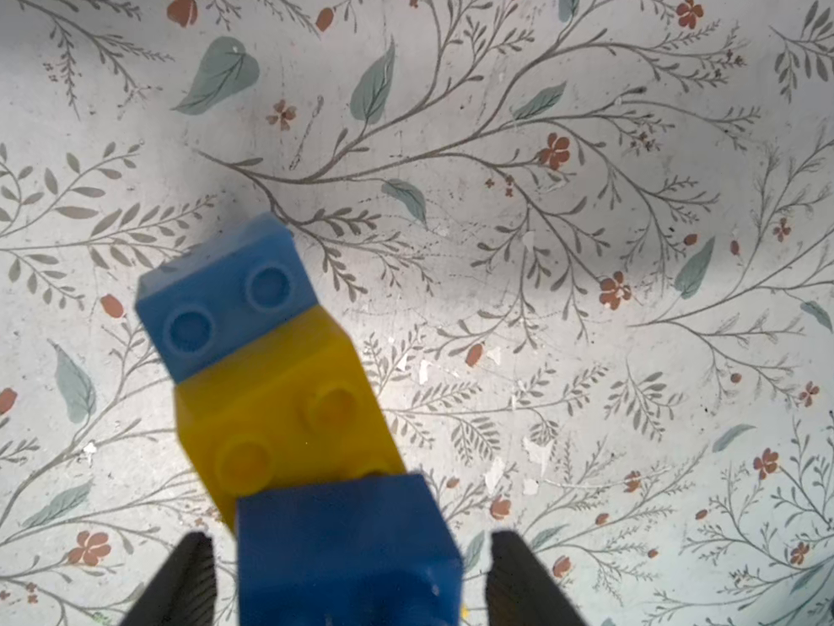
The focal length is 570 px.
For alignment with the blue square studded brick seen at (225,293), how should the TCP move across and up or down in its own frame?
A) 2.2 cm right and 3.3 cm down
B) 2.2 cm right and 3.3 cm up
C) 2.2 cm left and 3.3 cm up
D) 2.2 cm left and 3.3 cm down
C
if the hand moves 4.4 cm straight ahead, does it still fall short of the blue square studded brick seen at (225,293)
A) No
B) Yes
A
